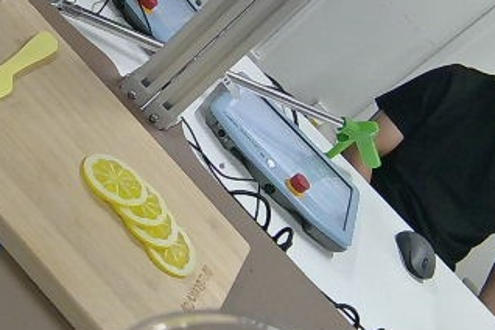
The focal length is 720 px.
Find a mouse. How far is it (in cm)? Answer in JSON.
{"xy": [414, 248], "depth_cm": 128.2}
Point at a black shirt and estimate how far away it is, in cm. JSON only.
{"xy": [463, 179], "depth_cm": 170.1}
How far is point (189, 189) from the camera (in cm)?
67.2
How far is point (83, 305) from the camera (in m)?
0.480
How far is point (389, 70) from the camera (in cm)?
254.3
